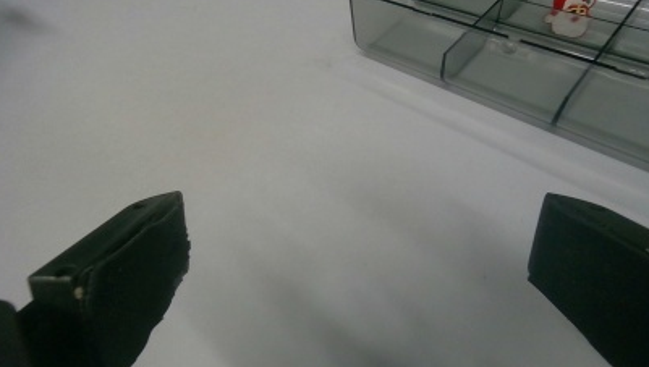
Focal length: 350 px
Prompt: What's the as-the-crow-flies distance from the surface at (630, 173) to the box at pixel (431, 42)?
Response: 10.9 centimeters

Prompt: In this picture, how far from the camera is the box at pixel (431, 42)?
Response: 18.3 centimeters

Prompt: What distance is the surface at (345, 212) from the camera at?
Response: 16.7 centimeters

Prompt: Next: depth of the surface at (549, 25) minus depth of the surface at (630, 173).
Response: 5.7 centimeters

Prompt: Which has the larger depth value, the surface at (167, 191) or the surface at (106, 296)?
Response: The surface at (167, 191)

